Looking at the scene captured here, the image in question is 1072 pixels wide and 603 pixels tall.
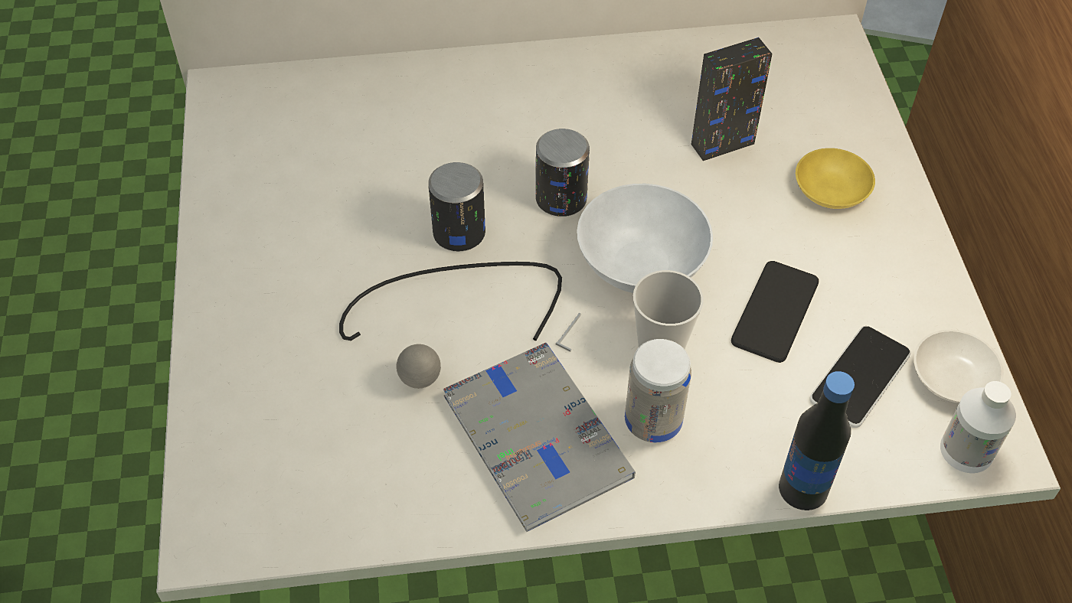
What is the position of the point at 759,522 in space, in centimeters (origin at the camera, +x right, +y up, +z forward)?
(26.7, -26.4, 151.3)

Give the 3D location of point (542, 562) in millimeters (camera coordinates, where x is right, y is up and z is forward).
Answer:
(12, -489, 2370)

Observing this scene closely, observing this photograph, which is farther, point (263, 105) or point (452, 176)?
point (263, 105)

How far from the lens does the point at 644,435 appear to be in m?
1.56

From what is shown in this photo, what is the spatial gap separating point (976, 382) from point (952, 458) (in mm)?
133

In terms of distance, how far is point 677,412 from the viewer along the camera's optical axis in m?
1.53

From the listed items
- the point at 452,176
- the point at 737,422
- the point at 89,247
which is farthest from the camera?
the point at 89,247

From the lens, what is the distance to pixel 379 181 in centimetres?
184.6

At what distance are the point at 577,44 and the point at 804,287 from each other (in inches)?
22.98

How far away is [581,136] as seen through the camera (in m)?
1.75

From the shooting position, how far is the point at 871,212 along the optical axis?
1.81 meters

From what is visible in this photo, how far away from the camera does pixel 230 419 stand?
5.241 feet

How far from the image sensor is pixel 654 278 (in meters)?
1.62

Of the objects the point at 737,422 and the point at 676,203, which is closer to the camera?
the point at 737,422

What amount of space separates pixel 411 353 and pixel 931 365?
674 millimetres

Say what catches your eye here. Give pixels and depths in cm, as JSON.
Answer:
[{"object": "can", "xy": [562, 172], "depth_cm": 172.8}, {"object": "phone", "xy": [775, 311], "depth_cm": 169.3}]

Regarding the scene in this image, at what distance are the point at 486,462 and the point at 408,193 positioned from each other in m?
0.47

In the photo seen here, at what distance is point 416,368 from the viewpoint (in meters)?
1.58
